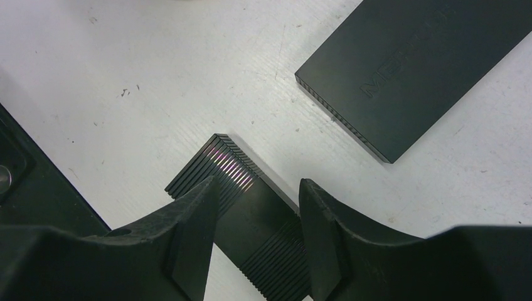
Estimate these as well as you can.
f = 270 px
How far is the fingertip position from the larger black box located at (411, 50) in centimeters?
Answer: around 14.8 centimetres
